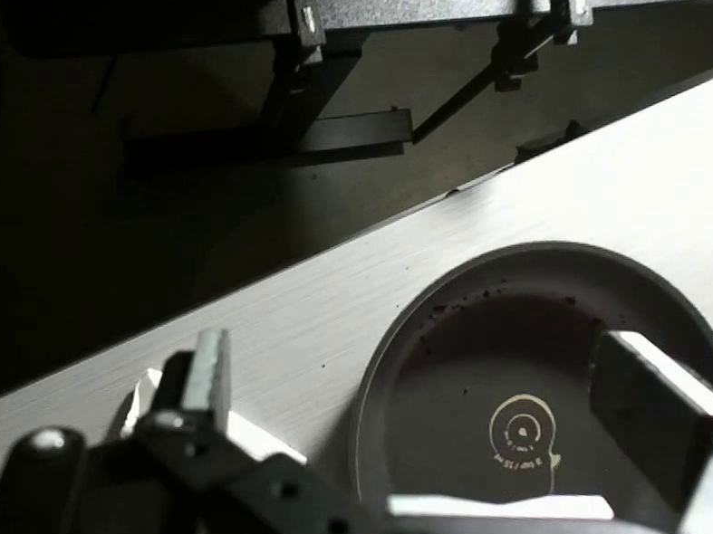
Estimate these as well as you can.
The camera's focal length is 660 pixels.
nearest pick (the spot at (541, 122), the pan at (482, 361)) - The pan at (482, 361).
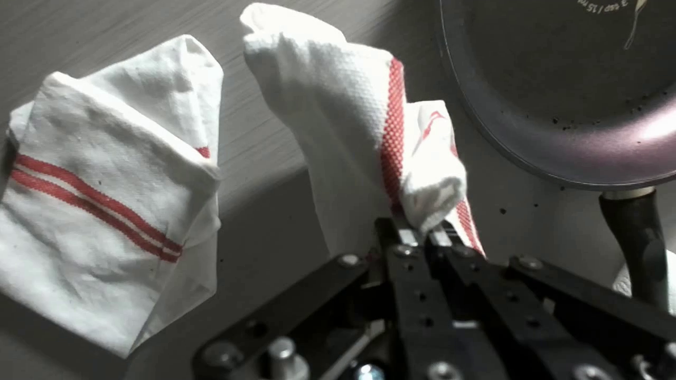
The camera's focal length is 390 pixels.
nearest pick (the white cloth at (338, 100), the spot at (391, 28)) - The white cloth at (338, 100).
